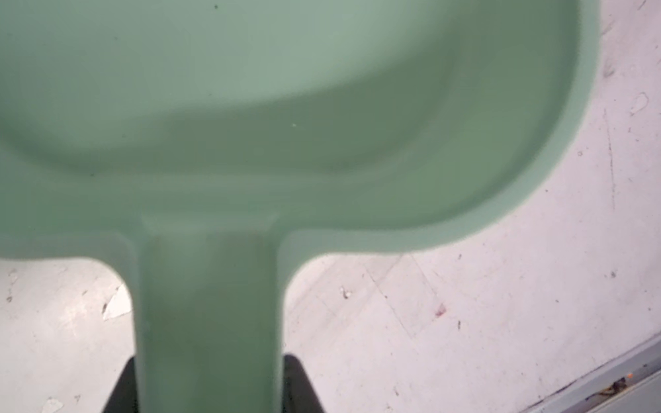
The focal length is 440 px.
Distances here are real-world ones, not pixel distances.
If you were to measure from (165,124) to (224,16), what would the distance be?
2.8 cm

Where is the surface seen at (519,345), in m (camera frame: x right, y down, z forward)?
(0.077, 0.054, 0.236)

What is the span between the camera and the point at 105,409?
7.7 centimetres

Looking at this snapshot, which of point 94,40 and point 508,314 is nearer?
point 94,40

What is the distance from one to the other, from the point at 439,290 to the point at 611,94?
0.11 metres

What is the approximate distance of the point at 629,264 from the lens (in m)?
0.25

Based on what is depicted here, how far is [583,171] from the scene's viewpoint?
22.5 centimetres

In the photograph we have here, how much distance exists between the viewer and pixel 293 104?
0.346 ft

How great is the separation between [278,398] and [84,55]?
78 millimetres

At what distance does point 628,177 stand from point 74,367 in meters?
0.24

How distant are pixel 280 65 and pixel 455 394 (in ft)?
0.57

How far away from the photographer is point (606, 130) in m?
0.22

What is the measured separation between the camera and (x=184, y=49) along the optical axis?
0.10m

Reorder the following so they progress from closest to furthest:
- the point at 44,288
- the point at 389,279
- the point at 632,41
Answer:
1. the point at 44,288
2. the point at 389,279
3. the point at 632,41

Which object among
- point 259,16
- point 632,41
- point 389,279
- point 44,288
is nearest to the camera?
point 259,16

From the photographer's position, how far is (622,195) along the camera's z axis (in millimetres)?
238

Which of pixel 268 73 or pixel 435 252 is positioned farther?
pixel 435 252

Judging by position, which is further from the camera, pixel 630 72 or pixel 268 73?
pixel 630 72

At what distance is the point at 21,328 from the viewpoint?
0.453 ft

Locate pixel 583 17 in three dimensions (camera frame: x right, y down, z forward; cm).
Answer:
(4.2, -3.1, 8.7)

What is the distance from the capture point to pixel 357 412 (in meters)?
0.21

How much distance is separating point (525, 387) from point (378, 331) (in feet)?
0.27

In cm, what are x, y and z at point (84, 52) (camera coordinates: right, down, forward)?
(-5.7, -3.3, 9.0)
